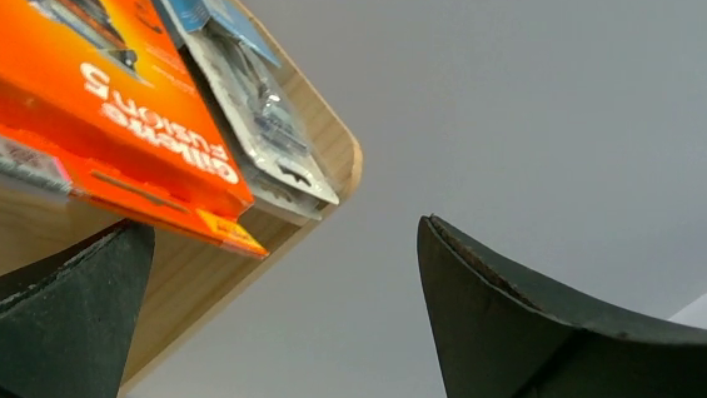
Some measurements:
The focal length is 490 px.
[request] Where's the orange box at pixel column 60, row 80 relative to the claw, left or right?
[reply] From what I can see, left.
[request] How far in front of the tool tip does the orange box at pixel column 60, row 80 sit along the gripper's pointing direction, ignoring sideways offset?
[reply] It's 0.9 in.
